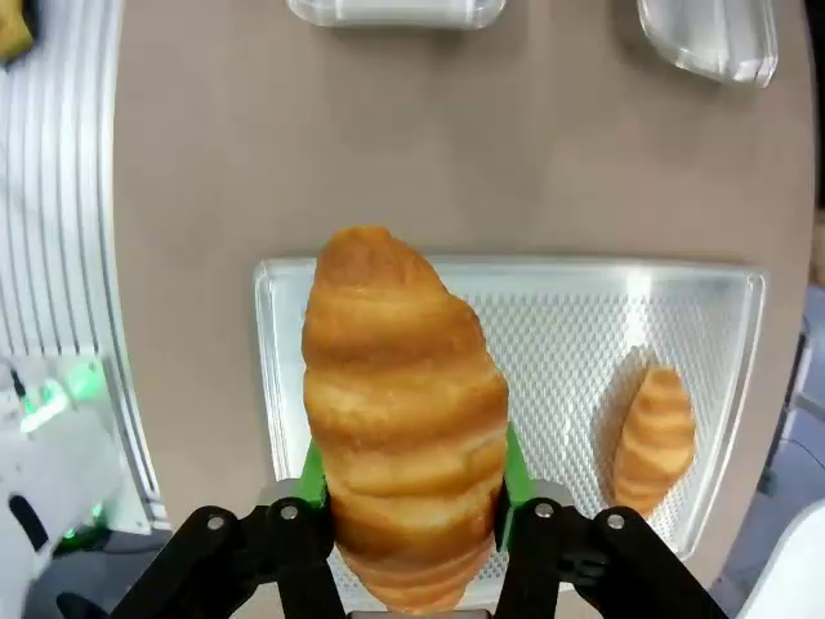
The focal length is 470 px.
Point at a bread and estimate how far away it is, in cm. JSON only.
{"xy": [405, 390], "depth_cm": 9.9}
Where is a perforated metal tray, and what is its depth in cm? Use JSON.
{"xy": [574, 328], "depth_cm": 32.6}
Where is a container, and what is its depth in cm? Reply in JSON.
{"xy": [719, 39], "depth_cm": 26.7}
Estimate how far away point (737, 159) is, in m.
0.302
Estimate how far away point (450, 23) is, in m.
0.218
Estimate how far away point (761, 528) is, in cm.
154.6
